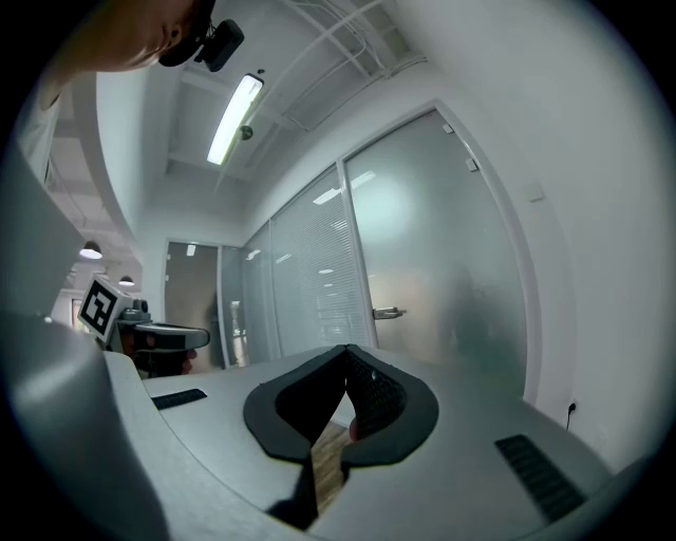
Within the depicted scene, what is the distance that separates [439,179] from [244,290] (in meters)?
2.846

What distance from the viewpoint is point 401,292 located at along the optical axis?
84.6cm

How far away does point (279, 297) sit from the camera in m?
1.640

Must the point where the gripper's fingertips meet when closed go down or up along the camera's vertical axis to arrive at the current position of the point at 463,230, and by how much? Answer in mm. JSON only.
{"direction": "up", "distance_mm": 234}

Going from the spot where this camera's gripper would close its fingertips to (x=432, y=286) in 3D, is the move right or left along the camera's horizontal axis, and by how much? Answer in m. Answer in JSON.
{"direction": "right", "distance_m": 0.465}

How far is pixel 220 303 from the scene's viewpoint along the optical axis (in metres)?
2.181

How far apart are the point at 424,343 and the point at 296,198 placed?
63.83 inches

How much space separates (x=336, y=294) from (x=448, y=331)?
73.3 cm

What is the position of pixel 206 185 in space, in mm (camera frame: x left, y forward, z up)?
(2392, 2116, 1473)

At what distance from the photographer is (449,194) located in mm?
680

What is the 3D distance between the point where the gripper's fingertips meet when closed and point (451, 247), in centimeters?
80.4

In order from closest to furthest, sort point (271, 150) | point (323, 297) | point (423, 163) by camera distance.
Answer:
point (423, 163) → point (323, 297) → point (271, 150)

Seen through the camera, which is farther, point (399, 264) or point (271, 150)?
point (271, 150)

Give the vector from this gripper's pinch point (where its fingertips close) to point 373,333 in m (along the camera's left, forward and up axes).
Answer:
(-0.201, 0.825, -0.346)

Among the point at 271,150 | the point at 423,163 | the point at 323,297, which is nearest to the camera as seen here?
the point at 423,163

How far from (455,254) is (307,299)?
1.116 meters

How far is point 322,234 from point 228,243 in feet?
7.094

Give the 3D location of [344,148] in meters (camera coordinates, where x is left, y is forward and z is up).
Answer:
(-0.024, 1.116, 0.980)

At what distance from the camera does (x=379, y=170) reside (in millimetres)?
945

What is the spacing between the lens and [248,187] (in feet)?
8.526

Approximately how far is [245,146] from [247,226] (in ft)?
4.128

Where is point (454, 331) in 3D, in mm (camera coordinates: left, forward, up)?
(-550, 653, -305)

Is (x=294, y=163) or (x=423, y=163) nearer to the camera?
(x=423, y=163)

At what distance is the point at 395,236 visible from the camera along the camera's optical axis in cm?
88.0

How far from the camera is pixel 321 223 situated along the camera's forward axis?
1.245 metres

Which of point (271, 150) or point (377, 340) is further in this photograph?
point (271, 150)

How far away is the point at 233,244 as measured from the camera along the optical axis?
97.03 inches
